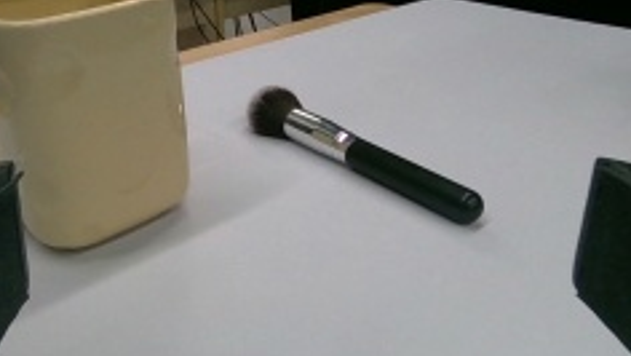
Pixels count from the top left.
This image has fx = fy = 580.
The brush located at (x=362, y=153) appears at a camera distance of 32 cm.
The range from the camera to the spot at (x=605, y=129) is 39 cm.
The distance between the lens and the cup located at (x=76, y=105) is 23 cm.
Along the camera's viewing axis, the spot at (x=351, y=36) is 58 cm out.
